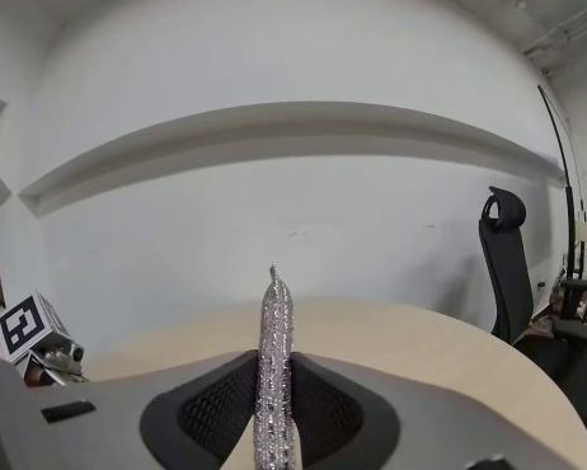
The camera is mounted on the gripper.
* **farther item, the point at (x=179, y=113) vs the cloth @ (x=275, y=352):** The point at (x=179, y=113)
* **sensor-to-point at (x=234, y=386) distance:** 73mm
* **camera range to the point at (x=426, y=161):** 866mm
